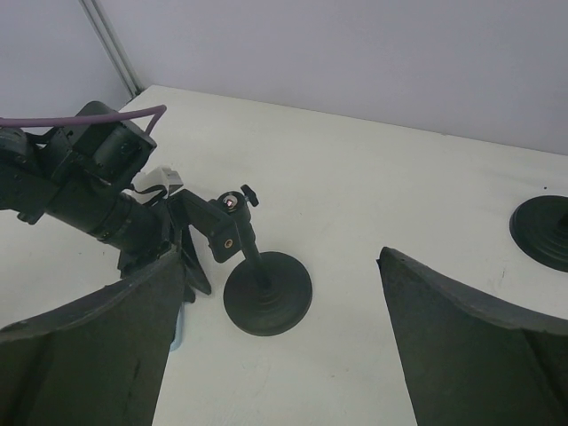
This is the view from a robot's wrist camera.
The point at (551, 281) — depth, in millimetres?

Somewhere near 397 millimetres.

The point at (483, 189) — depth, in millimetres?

Somewhere near 498 millimetres.

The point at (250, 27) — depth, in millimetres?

Somewhere near 612 millimetres.

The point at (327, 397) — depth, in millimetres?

Somewhere near 355 millimetres.

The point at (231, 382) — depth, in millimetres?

Somewhere near 379 millimetres.

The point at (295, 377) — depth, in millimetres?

Somewhere near 372 millimetres.

